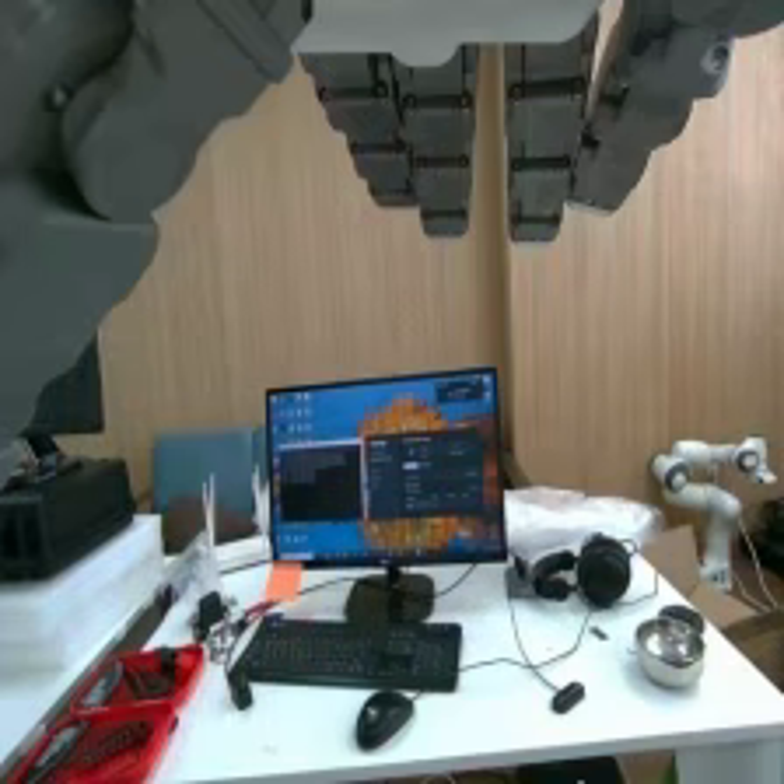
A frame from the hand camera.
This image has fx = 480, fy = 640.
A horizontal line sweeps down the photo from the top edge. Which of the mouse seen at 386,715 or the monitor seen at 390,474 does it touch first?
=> the monitor
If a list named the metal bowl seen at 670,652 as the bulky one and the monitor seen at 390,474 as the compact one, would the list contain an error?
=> yes
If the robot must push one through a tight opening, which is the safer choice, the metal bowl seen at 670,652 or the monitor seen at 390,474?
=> the metal bowl
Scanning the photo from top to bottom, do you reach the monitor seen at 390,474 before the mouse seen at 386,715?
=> yes
